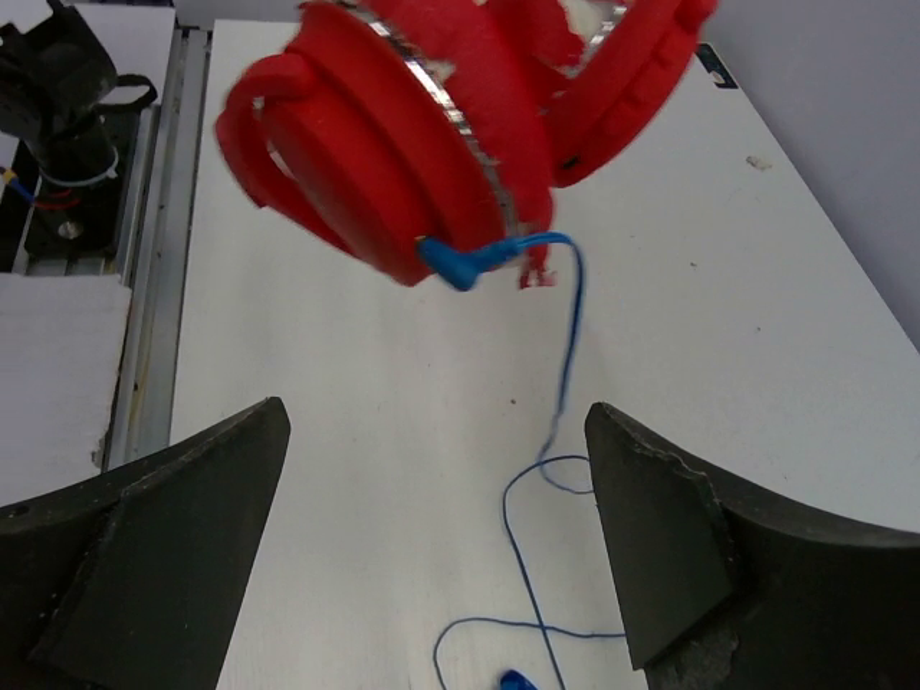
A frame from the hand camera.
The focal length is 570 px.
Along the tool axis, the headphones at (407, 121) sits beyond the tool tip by 0.03 meters.
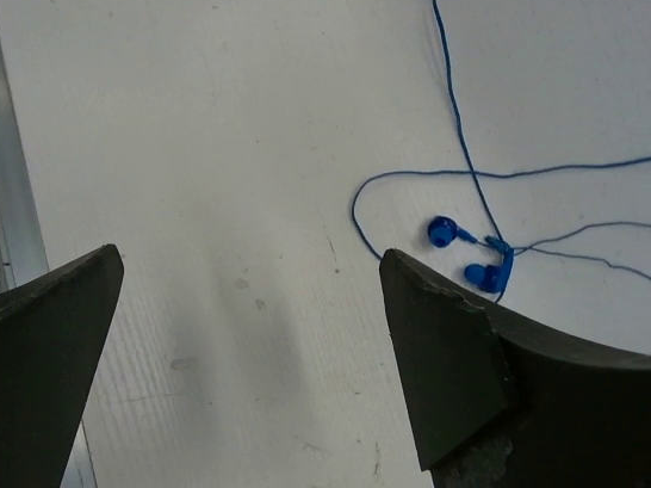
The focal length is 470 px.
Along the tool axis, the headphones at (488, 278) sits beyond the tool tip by 0.05 meters.
